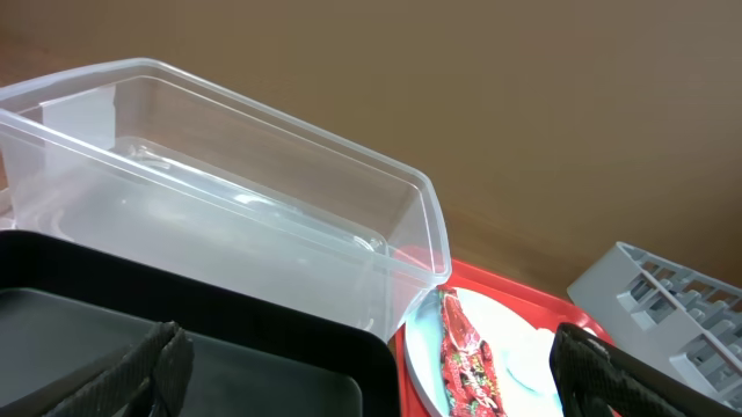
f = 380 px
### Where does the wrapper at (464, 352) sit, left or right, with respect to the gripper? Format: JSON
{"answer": "right"}

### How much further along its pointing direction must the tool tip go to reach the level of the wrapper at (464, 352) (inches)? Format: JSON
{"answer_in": 6.8}

